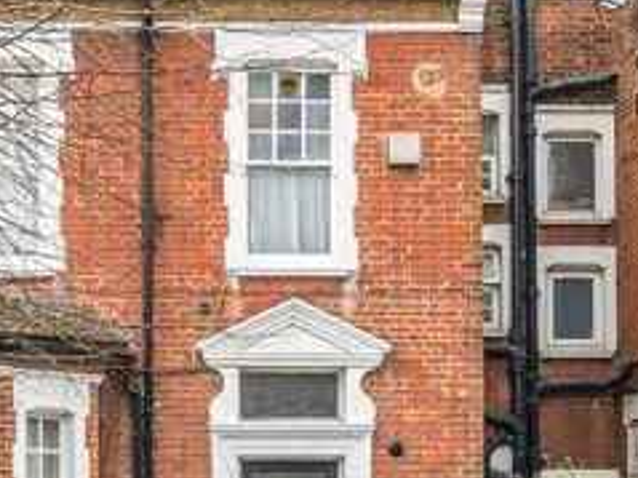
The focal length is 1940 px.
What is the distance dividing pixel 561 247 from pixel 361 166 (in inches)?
193

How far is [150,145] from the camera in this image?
60.2 ft

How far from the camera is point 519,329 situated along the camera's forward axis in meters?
21.5

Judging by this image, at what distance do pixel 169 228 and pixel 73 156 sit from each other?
1.82 metres

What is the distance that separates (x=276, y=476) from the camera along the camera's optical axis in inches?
742

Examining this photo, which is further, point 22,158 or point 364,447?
point 364,447

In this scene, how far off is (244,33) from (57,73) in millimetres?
9724

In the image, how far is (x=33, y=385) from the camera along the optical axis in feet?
57.3

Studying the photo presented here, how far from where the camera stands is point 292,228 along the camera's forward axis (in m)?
18.8

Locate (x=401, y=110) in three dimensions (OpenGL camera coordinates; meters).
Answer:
(0.79, 1.24, -18.82)

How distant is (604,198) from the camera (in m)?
23.0

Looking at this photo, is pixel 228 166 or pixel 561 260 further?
pixel 561 260

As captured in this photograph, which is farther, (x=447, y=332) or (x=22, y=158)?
(x=447, y=332)

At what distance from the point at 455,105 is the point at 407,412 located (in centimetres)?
300

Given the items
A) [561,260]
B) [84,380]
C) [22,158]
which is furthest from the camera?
[561,260]

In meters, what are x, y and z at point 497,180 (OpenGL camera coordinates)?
(2.10, 0.69, -23.09)

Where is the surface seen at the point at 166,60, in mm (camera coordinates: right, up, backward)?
(-1462, 1723, -18583)

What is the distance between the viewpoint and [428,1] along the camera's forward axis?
18.9m

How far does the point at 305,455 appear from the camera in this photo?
18656 millimetres

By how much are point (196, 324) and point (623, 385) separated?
5.82 metres

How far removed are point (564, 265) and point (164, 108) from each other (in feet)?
20.8

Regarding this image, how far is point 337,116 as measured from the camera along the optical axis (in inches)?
741

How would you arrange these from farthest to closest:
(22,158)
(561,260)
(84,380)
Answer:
(561,260)
(84,380)
(22,158)
